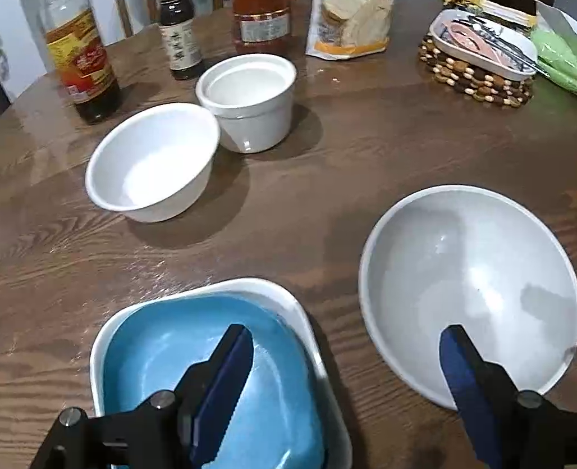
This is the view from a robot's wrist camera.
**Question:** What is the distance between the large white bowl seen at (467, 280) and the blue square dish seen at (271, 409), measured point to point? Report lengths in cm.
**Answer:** A straight line from the large white bowl seen at (467, 280) to the blue square dish seen at (271, 409) would be 16.0 cm long.

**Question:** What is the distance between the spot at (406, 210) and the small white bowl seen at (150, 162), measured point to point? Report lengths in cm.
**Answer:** A straight line from the spot at (406, 210) to the small white bowl seen at (150, 162) would be 23.3 cm long.

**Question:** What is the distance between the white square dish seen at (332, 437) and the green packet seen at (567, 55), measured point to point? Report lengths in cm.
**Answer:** A straight line from the white square dish seen at (332, 437) to the green packet seen at (567, 55) would be 55.8 cm long.

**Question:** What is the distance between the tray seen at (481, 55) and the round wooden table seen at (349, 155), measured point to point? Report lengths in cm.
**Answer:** A straight line from the tray seen at (481, 55) to the round wooden table seen at (349, 155) would be 22.6 cm long.

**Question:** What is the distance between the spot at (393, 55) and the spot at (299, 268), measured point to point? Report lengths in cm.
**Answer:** A straight line from the spot at (393, 55) to the spot at (299, 268) would be 33.1 cm long.

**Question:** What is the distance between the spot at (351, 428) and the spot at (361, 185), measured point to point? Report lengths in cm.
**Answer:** A straight line from the spot at (351, 428) to the spot at (361, 185) would be 18.9 cm long.

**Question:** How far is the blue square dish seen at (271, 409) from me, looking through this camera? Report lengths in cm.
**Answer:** The blue square dish seen at (271, 409) sits 17.8 cm from the camera.

